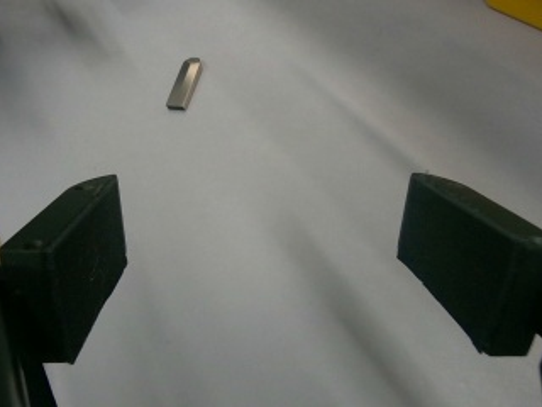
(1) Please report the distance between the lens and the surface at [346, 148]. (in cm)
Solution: Roughly 18.6 centimeters.
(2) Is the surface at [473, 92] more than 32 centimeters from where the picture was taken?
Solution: Nope.
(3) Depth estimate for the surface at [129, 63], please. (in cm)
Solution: About 24.4 centimeters.
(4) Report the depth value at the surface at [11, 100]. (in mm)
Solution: 251 millimeters from the camera.
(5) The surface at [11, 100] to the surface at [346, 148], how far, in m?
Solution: Best guess: 0.241 meters.
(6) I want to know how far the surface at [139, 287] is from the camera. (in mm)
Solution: 171 millimeters, roughly.
